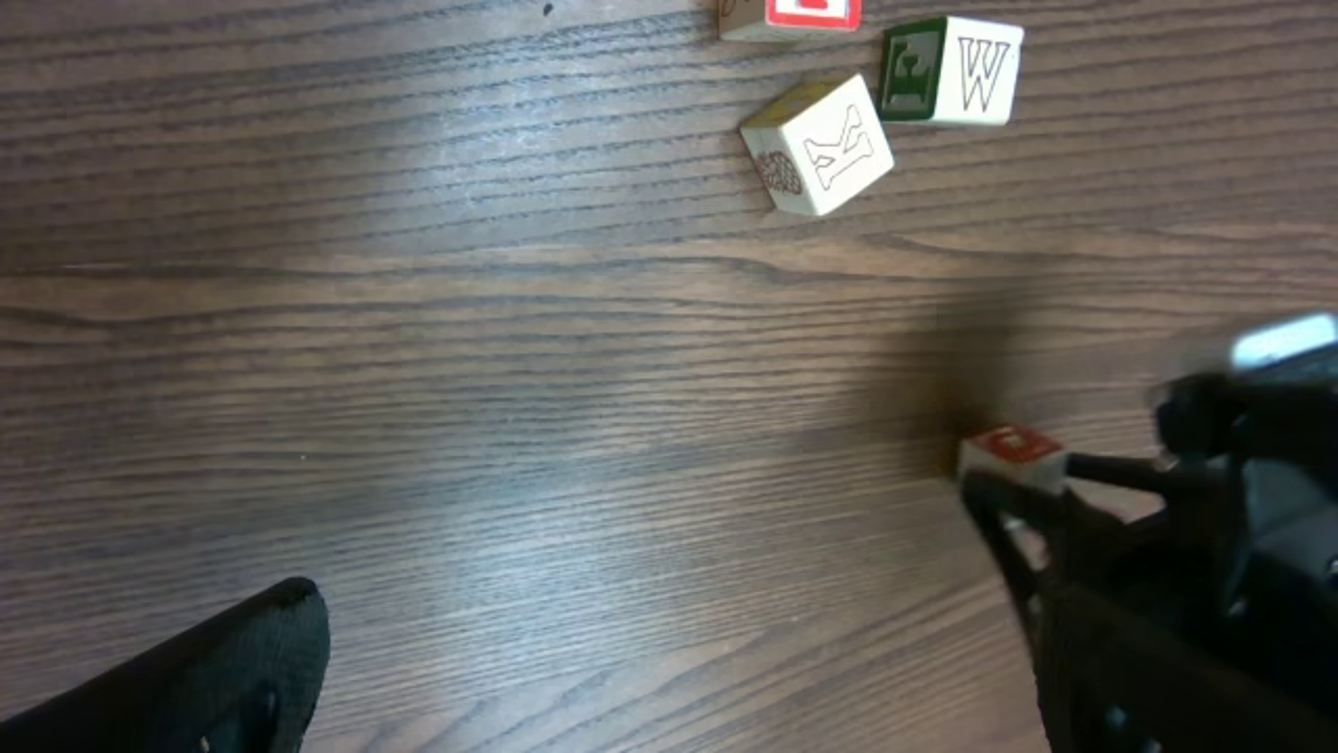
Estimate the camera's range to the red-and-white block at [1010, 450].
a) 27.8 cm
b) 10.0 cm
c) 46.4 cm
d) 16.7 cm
a
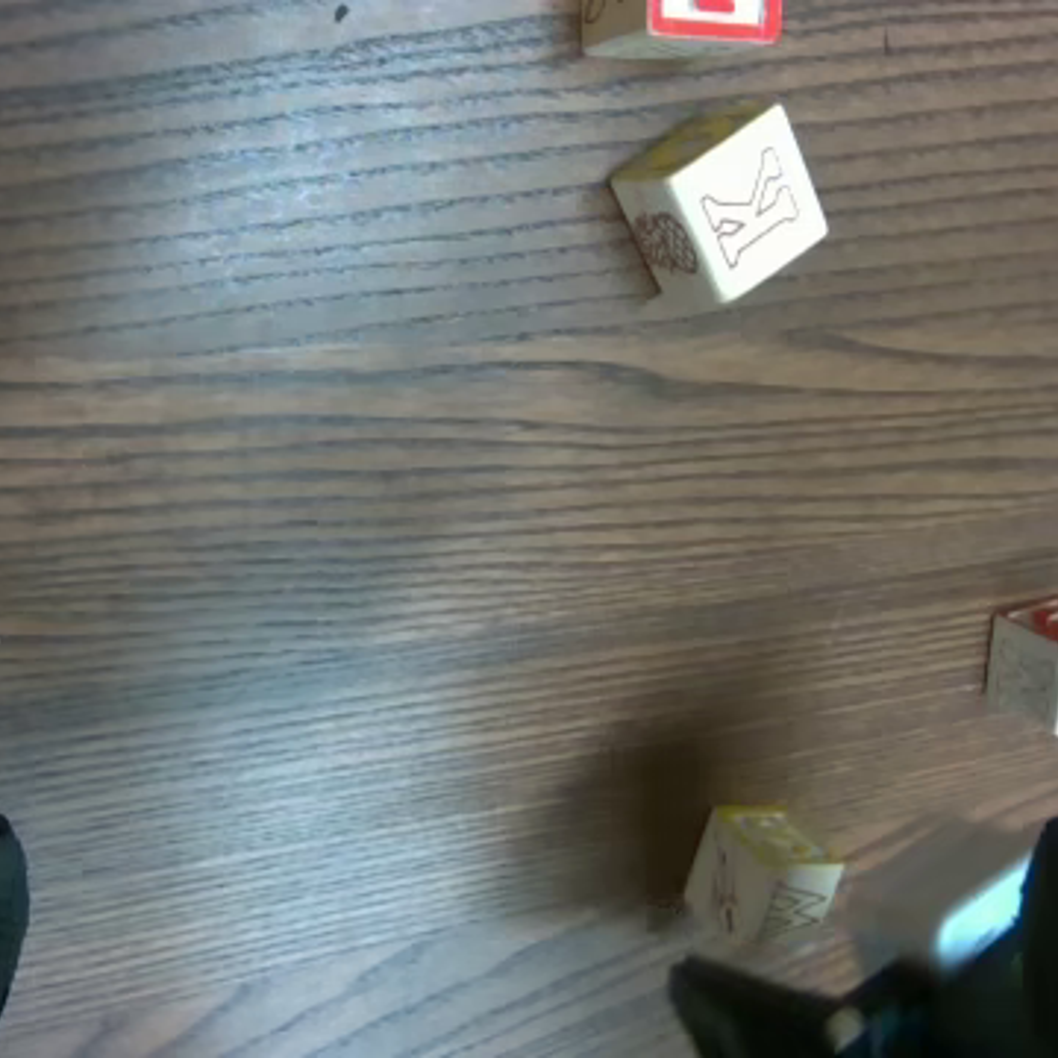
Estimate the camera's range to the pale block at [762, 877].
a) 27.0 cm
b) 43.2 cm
a
